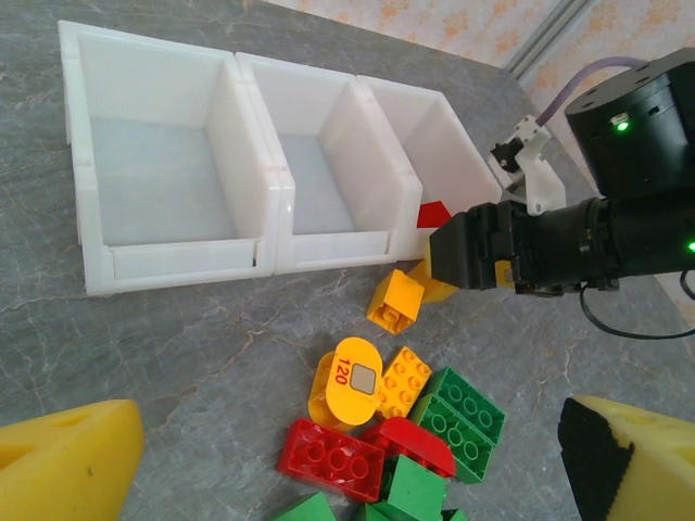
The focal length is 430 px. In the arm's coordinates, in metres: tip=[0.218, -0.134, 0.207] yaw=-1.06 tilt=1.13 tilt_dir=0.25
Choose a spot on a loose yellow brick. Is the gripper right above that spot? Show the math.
Loose yellow brick: pixel (394, 301)
Going straight down, the gripper lands at: (184, 505)
Error right in the image ~ 0.131 m
Error up in the image ~ 0.149 m
Image right, in the arm's axes = (cos(yaw), sin(yaw)) = (cos(-1.06), sin(-1.06)) = (0.489, -0.872)
Image up, in the arm's axes = (-sin(yaw), cos(yaw)) = (0.872, 0.489)
Move = error right * image right + error up * image up = 0.131 * (0.489, -0.872) + 0.149 * (0.872, 0.489) = (0.194, -0.041) m
Goal = tip + move = (0.218, -0.134) + (0.194, -0.041) = (0.412, -0.175) m
Distance to move = sqrt(0.194**2 + (-0.041)**2) = 0.198 m
Lined up (within 0.02 m)? 0.198 >= 0.02, so no
